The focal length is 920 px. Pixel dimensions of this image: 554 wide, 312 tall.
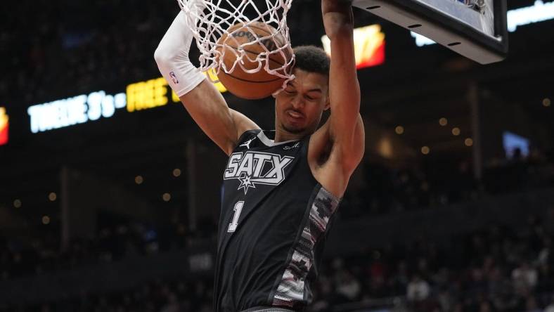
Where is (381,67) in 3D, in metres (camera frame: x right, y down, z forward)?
(2.14, -1.82, 18.91)

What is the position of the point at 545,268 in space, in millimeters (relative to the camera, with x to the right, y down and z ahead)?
(3930, 1639, 13469)

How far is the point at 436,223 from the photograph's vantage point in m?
17.4

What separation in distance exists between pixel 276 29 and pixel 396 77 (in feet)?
54.5

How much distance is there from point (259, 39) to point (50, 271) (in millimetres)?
19013

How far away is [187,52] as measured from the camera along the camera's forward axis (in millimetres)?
4090

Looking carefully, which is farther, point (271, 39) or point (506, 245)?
point (506, 245)

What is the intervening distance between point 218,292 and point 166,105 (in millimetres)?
14963

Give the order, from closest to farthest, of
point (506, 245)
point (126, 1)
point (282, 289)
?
point (282, 289) → point (506, 245) → point (126, 1)

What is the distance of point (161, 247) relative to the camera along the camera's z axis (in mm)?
21078

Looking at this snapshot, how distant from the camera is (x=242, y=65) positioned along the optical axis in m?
3.60

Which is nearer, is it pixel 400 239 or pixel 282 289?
pixel 282 289

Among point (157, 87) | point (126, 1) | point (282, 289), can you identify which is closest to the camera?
point (282, 289)

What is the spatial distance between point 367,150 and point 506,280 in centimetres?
991

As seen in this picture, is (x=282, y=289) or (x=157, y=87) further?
(x=157, y=87)

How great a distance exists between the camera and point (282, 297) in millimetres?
3328

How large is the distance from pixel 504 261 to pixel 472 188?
2.92 m

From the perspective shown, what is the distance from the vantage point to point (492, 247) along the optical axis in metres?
15.8

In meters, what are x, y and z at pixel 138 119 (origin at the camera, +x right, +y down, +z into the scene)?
(-2.80, -0.73, 18.69)

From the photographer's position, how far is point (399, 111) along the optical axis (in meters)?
22.4

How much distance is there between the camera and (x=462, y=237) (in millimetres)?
17219

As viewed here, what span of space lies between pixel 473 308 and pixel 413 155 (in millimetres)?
12601

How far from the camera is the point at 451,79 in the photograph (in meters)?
20.5
